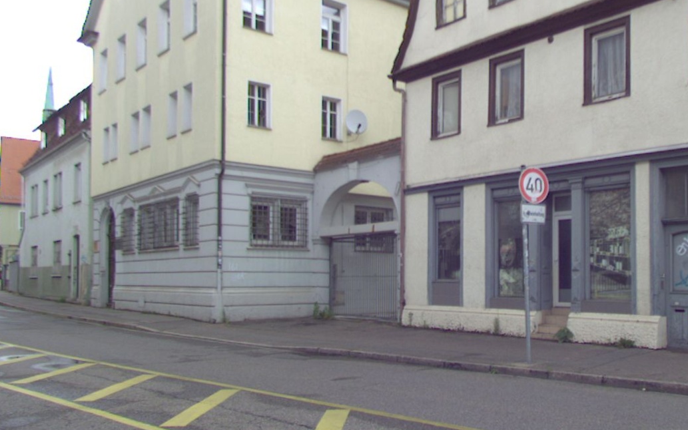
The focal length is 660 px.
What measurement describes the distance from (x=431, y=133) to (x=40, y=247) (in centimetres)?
2727

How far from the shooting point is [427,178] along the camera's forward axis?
1704cm

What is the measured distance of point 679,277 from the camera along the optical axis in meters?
11.5

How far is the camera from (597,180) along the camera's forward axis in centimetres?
1297

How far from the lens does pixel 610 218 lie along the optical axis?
12.9 metres

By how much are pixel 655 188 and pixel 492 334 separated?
487 centimetres

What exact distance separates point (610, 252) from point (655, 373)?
4052 millimetres

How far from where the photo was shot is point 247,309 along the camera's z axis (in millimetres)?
19926

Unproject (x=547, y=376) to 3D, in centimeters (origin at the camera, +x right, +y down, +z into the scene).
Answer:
(309, 238, 966)

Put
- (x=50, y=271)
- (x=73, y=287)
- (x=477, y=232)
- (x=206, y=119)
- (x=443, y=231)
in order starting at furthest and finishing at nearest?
(x=50, y=271) > (x=73, y=287) > (x=206, y=119) > (x=443, y=231) > (x=477, y=232)

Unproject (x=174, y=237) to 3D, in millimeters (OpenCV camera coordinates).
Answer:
(-5453, 768, 22791)

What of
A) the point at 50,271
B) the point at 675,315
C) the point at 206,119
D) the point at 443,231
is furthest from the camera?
the point at 50,271

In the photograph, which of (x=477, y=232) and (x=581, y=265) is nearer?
(x=581, y=265)

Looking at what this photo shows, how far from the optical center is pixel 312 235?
70.3ft

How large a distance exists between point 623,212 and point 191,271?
43.0ft

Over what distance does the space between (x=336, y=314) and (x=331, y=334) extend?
525cm

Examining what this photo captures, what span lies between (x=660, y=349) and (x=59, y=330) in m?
15.8

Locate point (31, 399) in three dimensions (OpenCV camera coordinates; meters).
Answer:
(-3.63, 2.13, 8.28)

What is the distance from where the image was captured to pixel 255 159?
20362 mm

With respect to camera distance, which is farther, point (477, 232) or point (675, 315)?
point (477, 232)

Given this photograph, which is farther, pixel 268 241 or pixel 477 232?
pixel 268 241

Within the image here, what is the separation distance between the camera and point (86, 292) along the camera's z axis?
29626 mm

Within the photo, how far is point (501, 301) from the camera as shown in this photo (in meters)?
14.8
